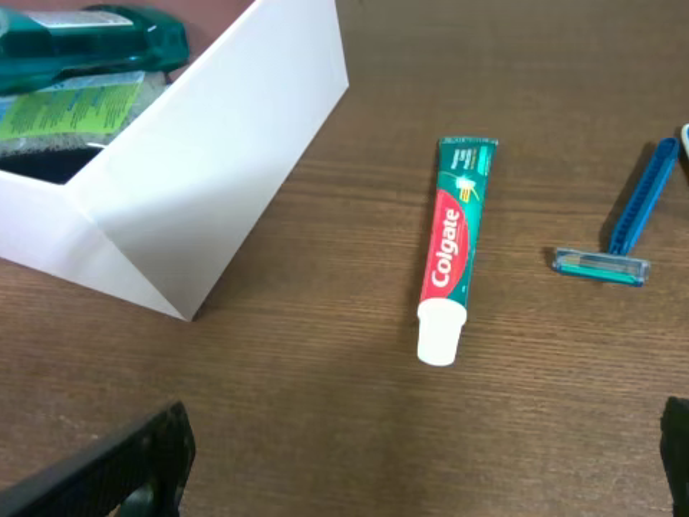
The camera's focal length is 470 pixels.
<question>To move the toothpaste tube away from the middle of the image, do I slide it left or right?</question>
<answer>Right.</answer>
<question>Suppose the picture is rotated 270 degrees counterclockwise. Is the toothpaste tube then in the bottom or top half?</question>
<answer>Bottom.</answer>
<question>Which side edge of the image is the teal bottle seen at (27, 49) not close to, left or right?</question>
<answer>Right.</answer>
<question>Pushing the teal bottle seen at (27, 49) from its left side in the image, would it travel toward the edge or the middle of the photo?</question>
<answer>The middle.</answer>
